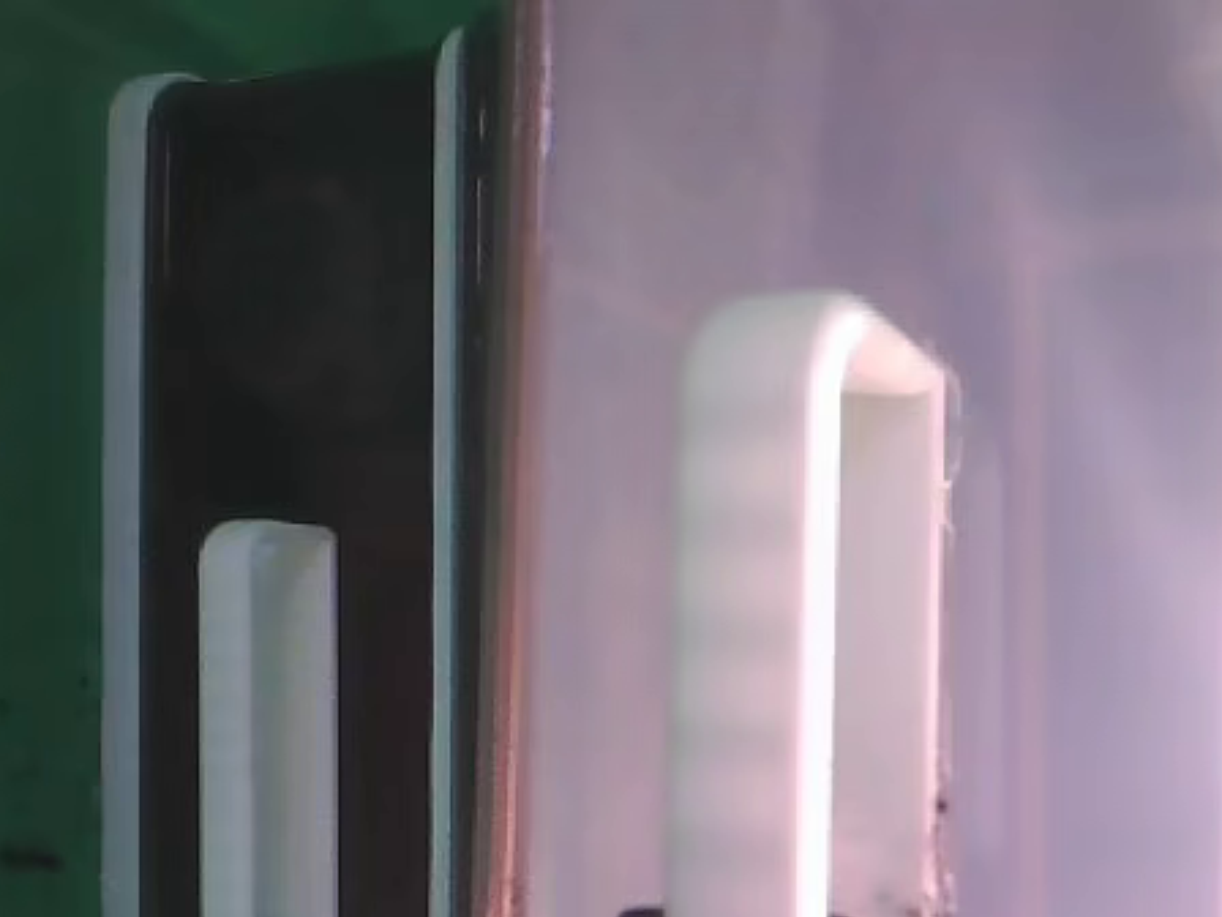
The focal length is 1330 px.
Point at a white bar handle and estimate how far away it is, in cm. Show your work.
Position in the image: (268, 574)
Edges: (200, 754), (334, 754)
Size in pixels = 334 - 200 = 134 px
True size ≈ 2.9 cm
Distance = focal length × true size / size in pixels = 1330 × 2.9 / 134 = 28.8 cm
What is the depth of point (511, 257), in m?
0.28
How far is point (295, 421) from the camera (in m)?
0.30
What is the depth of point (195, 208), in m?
0.32
